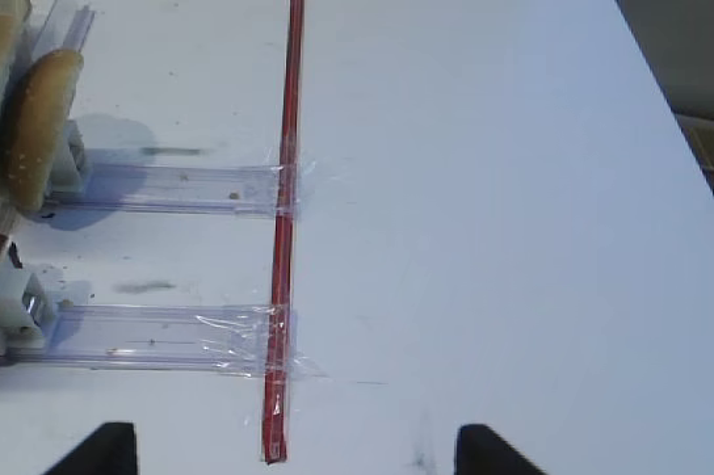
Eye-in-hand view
By how much, and which way, is the red strip at (282, 251) off to the side of the gripper in inches?
left: 0.3

In the direction the gripper is pointing, how far off is the red strip at (282, 251) in inches?
10.1

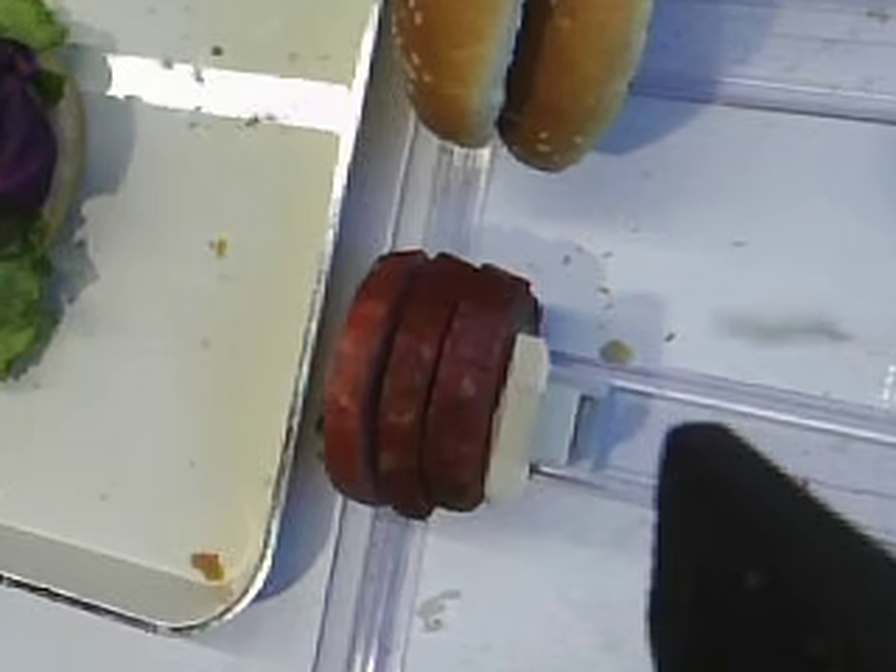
By how much, and which way, is the tomato slices at (432, 385) off to the side of the gripper in inches?
right: 1.4

In the direction the gripper is pointing, how far off is the tomato slices at (432, 385) in inches?
7.2

